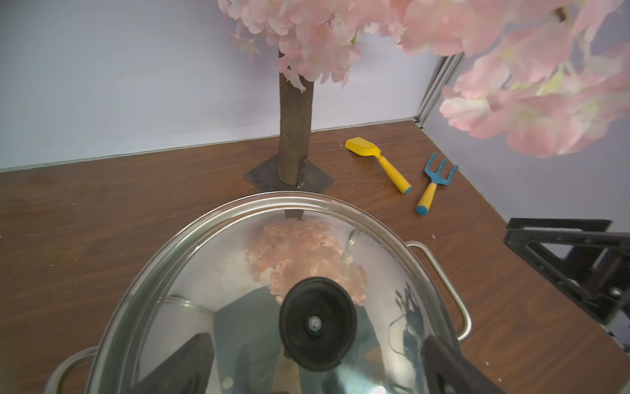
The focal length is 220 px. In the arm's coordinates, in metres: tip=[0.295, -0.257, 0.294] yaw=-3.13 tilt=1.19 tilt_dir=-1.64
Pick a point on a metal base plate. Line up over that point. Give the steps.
Metal base plate: at (263, 175)
Spot straight below the gripper: (274, 384)
Offset right in the image ≈ -0.064 m
Offset up in the image ≈ 0.331 m
Image right, in the arm's axes = (cos(yaw), sin(yaw)) = (cos(-3.13), sin(-3.13)) = (-1.000, -0.012)
Image up, in the arm's axes = (-sin(yaw), cos(yaw)) = (0.012, -1.000)
Move = offset right × image right + offset up × image up = -0.064 × (-1.000, -0.012) + 0.331 × (0.012, -1.000) = (0.068, -0.330) m
New position = tip + move = (0.295, -0.257) + (0.068, -0.330) = (0.363, -0.587) m
Length of the move = √(0.068² + (-0.330)²) = 0.337 m
Lined up already (within 0.02 m)? 0.337 ≥ 0.02, so no
